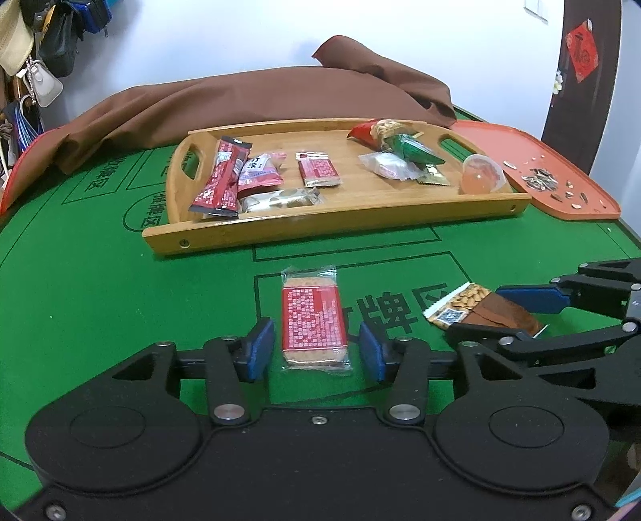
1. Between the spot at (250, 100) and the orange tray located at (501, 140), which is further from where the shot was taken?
orange tray located at (501, 140)
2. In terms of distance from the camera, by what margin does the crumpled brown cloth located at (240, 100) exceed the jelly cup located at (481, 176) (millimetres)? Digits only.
141
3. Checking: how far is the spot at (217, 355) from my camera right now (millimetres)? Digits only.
90
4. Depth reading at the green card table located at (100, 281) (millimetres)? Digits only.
194
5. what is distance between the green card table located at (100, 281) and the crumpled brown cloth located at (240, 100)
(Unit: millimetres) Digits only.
341
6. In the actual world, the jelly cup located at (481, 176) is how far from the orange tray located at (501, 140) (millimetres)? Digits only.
333
